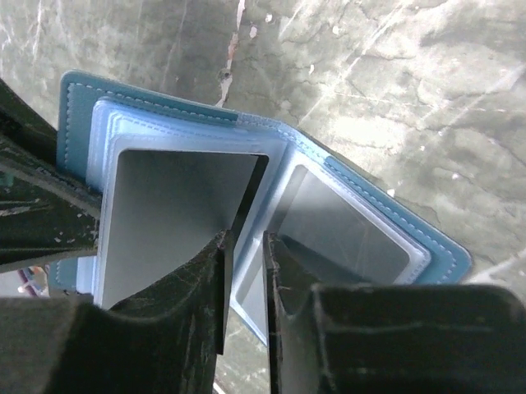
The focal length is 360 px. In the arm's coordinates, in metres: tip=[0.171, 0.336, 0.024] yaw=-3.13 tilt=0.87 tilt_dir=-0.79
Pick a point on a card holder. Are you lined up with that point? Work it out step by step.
Card holder: at (200, 168)
Spot straight below the gripper: (265, 231)
Error right in the picture ≈ -0.004 m
Error up in the picture ≈ 0.033 m
Picture right, in the arm's axes = (cos(yaw), sin(yaw)) = (cos(-3.13), sin(-3.13)) = (-1.000, -0.012)
Picture up, in the arm's axes = (-sin(yaw), cos(yaw)) = (0.012, -1.000)
Move = error right * picture right + error up * picture up = -0.004 * (-1.000, -0.012) + 0.033 * (0.012, -1.000) = (0.004, -0.033) m
Target = tip + move = (0.171, 0.336) + (0.004, -0.033) = (0.175, 0.303) m
Distance to move = sqrt(0.004^2 + (-0.033)^2) = 0.033 m
Lined up (within 0.02 m)? 0.033 >= 0.02, so no
